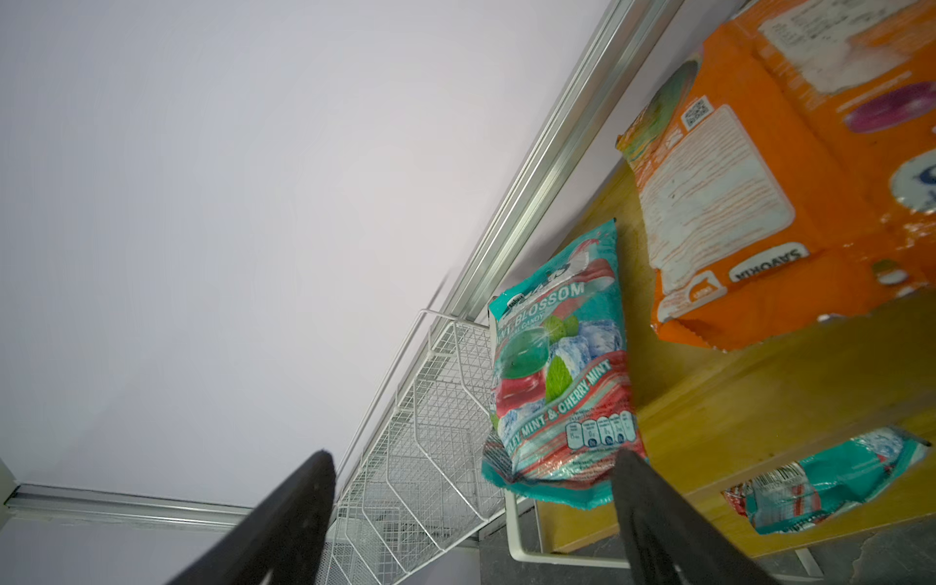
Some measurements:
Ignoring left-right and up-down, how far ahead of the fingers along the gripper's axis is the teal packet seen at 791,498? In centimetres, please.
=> Something like 7.9cm.
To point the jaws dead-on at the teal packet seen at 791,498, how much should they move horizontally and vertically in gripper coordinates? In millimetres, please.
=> You'd move 228mm to the right and 146mm down.
